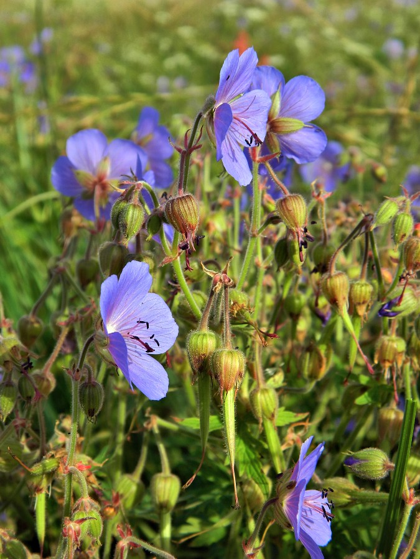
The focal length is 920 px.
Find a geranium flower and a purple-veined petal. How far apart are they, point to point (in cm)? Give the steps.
Geranium flower: pixel (137, 328), depth: about 24.6 cm
Purple-veined petal: pixel (126, 297), depth: about 23.7 cm
Difference across the image: about 0.9 cm
Depth difference = 24.6 - 23.7 = 0.9 cm
Distance = sqrt(difference across the image^2 + depth difference^2) = sqrt(0.9^2 + 0.9^2) = 1.3 cm
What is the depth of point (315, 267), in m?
0.29
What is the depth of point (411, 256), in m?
0.26
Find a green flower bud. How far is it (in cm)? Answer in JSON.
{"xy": [369, 463], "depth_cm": 26.1}
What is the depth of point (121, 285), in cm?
23.2
